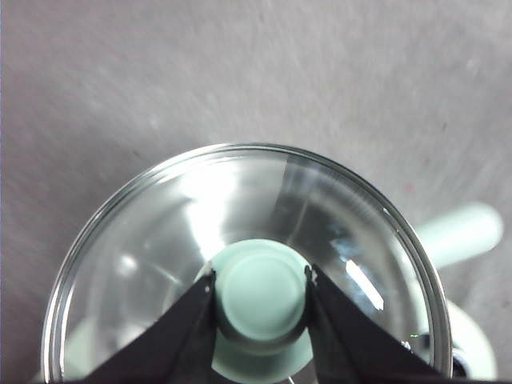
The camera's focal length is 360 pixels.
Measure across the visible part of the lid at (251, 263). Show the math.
True span: about 15.4 cm
Endpoints: (65, 261), (431, 265)
Span in pixels = sqrt((431 - 65)^2 + (265 - 261)^2) = 366 px
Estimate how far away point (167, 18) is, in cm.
42.5
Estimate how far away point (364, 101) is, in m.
0.406
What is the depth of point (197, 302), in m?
0.096
